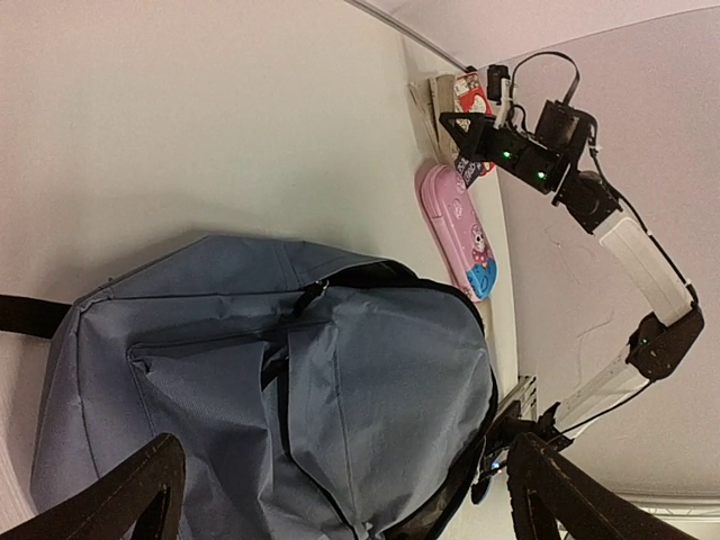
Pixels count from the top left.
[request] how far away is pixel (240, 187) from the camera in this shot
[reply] 33.0cm
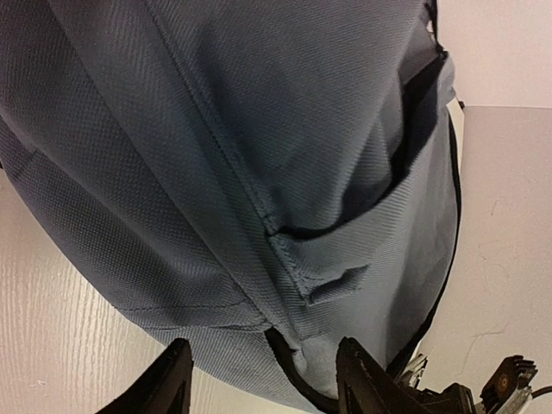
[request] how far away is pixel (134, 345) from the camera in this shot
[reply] 18.1cm
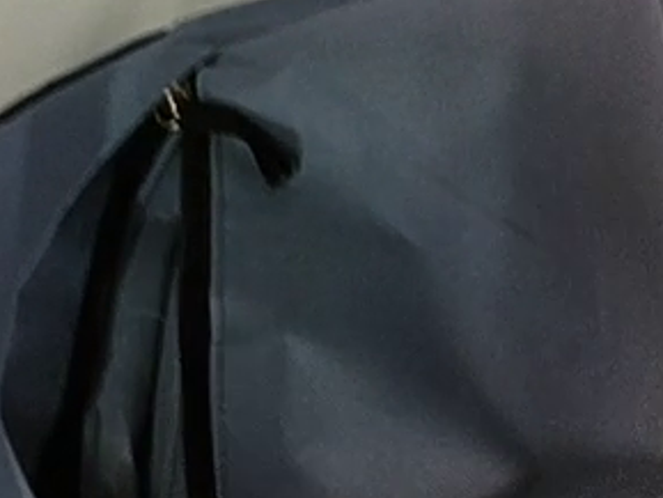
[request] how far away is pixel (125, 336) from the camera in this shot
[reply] 24.2cm
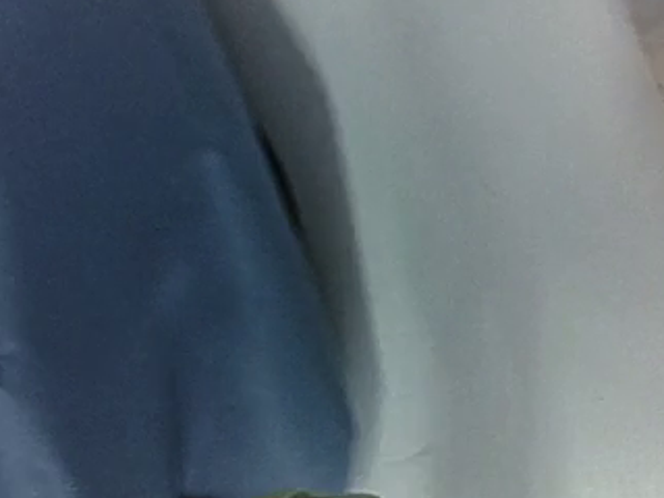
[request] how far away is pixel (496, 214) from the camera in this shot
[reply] 18.4cm
